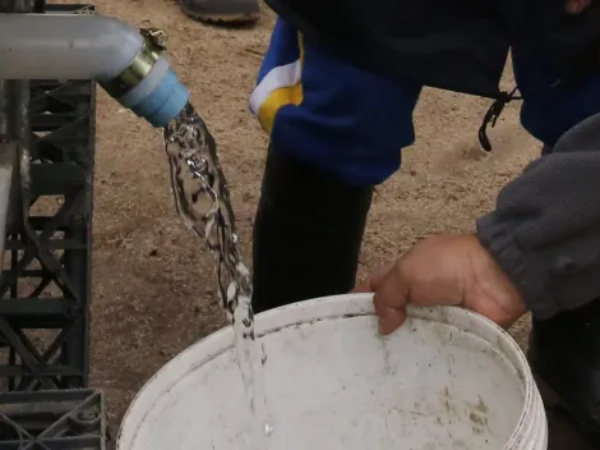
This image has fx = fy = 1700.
lens-to-surface at 30,31 distance:
1.24 m
lens-to-hose clamp distance:
1.26 m
lens-to-surface at 81,171 distance:
1.72 m
lens-to-black drawstring distance:
1.73 m
lens-to-surface at 266,220 distance:
1.83 m
lens-to-surface at 485,177 distance:
2.39 m
spatial distance the black drawstring near 494,115 to the hose clamp near 139,63:
0.57 m
